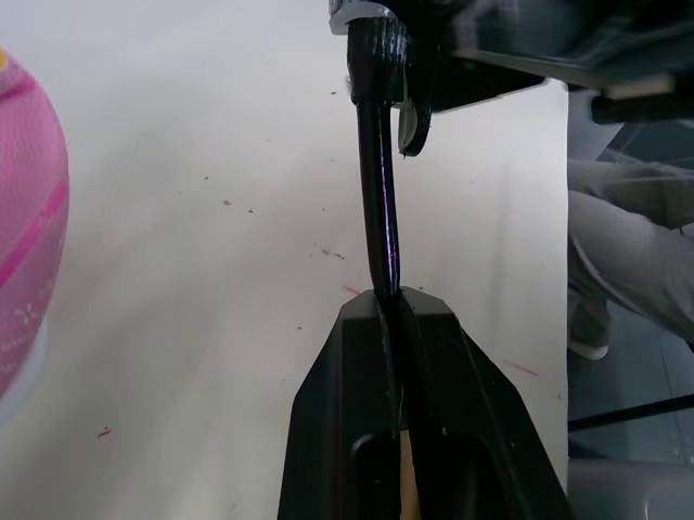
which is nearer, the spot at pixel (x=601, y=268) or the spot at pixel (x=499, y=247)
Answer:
The spot at pixel (x=499, y=247).
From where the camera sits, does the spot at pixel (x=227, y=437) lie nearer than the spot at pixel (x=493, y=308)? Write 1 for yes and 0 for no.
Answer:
1
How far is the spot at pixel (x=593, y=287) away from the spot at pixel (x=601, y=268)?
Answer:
About 5.0 centimeters.
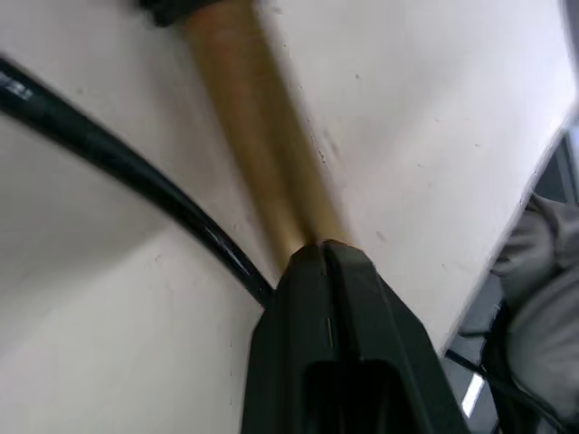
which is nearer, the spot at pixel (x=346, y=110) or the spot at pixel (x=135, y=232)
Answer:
The spot at pixel (x=135, y=232).
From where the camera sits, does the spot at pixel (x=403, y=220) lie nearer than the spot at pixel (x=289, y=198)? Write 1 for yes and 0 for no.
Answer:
0
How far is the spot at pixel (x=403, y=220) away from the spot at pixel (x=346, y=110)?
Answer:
About 7.4 centimeters.
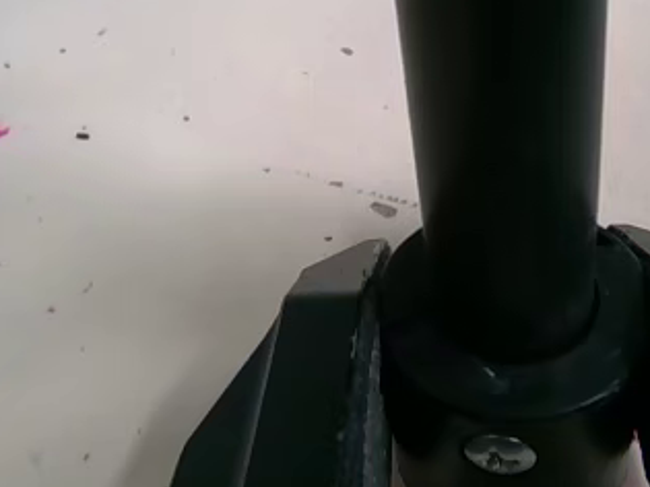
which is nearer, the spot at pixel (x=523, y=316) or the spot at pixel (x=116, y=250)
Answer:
The spot at pixel (x=523, y=316).
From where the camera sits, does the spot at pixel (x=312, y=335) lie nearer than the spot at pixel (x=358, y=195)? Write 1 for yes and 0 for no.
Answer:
1
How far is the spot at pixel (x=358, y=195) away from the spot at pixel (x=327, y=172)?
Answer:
About 0.7 centimeters.
